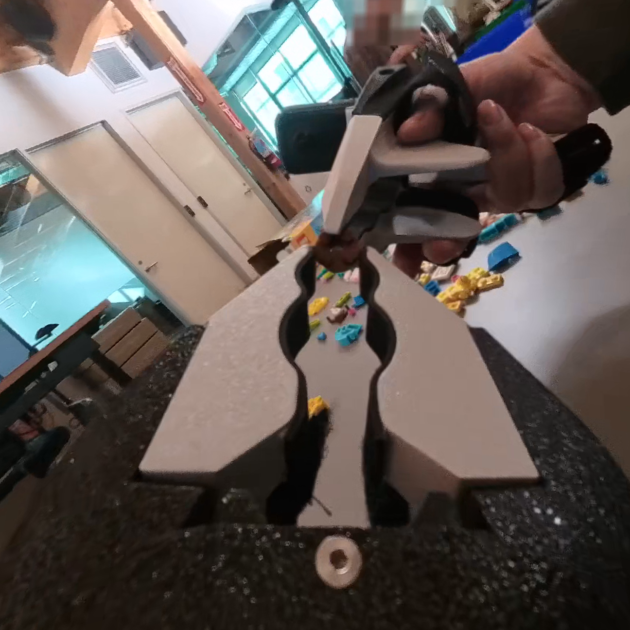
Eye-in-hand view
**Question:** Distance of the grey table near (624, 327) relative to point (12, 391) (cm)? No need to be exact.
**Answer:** Roughly 180 cm

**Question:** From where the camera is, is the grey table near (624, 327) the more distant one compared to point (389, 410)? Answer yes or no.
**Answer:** Yes

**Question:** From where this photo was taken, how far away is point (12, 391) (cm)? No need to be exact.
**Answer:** Roughly 148 cm

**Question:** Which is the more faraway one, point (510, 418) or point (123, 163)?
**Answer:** Point (123, 163)

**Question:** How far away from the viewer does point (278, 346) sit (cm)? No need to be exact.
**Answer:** Roughly 9 cm

